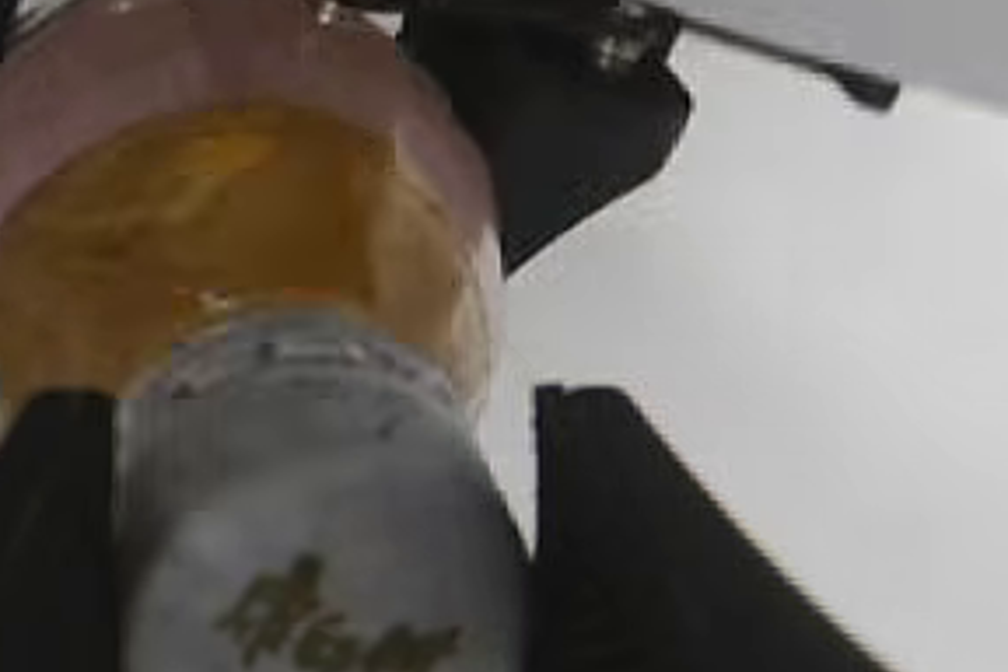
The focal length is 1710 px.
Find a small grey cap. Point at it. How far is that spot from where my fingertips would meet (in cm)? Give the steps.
Where the fingertips would meet: at (331, 525), depth ≈ 12.1 cm
Small grey cap: at (320, 537), depth ≈ 10.9 cm
Ahead = object depth − fingertip depth = 10.9 − 12.1 = -1.2 cm
Right of the fingertips ≈ -0.1 cm
Down from the fingertips ≈ -0.2 cm
Straight-line distance = √(ahead² + right² + down²) = √((-1.2)² + (-0.1)² + (-0.2)²) = 1.2 cm
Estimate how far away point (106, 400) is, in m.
0.116
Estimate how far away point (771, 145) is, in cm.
37.4
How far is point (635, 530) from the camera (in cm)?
9.6
